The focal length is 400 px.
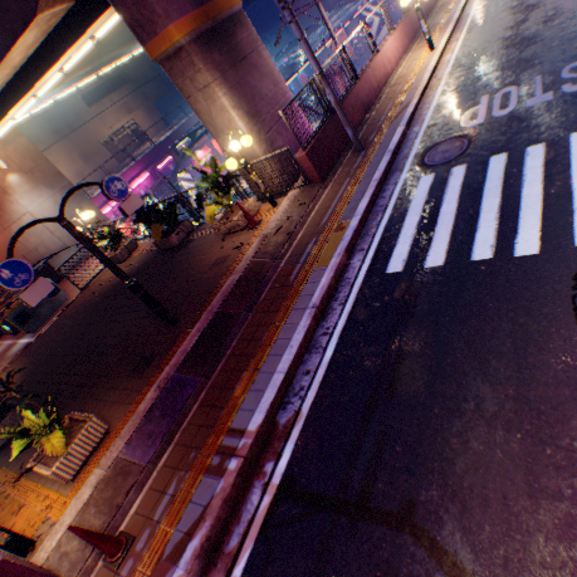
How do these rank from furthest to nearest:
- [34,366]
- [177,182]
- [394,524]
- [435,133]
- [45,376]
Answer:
[177,182] > [34,366] > [45,376] > [435,133] > [394,524]

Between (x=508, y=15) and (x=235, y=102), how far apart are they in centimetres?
1099

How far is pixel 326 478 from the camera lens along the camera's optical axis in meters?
5.01

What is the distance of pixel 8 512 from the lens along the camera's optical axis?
796 centimetres

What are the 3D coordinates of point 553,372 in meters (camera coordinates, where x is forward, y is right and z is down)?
(4.20, 2.97, 0.94)

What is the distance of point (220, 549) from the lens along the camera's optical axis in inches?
205

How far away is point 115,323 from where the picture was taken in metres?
12.0

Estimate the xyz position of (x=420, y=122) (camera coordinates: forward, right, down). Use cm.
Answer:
(1118, 387, -482)

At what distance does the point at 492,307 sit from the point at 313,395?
9.48ft

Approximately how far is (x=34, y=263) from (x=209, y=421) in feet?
68.4

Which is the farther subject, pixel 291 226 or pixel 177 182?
pixel 177 182

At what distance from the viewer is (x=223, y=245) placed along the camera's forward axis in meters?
11.7

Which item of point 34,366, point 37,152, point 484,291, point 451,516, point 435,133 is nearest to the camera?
point 451,516

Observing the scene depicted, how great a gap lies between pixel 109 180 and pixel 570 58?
1110 cm

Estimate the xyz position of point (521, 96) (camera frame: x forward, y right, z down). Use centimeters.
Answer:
(899, 563, -464)

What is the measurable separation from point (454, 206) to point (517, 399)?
428 centimetres

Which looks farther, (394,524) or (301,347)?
(301,347)

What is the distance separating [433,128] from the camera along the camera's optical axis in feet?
34.2

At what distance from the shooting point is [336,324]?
275 inches

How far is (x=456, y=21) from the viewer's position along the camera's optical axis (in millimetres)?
16547

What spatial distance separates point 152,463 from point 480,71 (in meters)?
13.2

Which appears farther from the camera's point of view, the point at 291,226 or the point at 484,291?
the point at 291,226

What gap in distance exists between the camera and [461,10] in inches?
686
